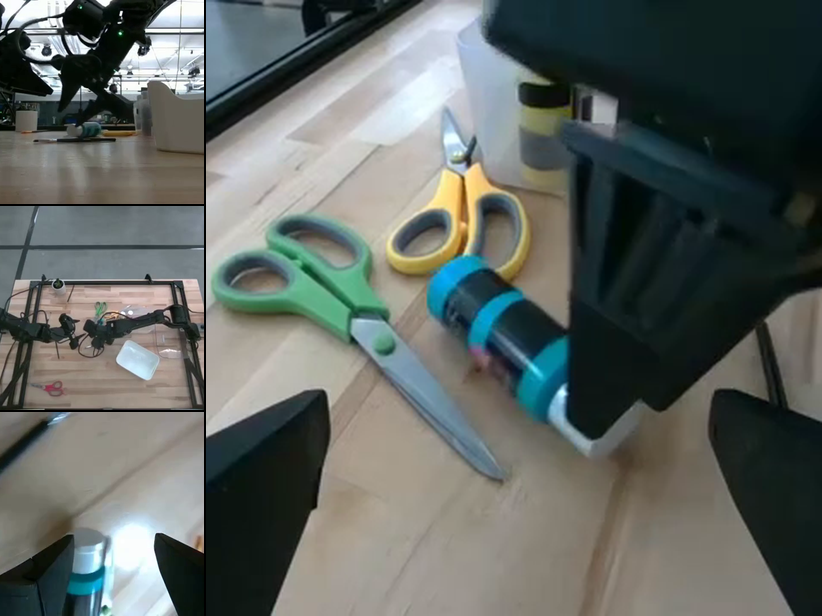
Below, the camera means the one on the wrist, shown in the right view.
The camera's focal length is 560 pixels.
Check the distance from my fingertips to the teal paint bottle located at (500,331). Use centimetres. A rough figure will do.
=> 10 centimeters.
Check the distance from my fingertips to the yellow bottle located at (541,120). Use centimetres. A rough figure will do.
=> 23 centimeters.
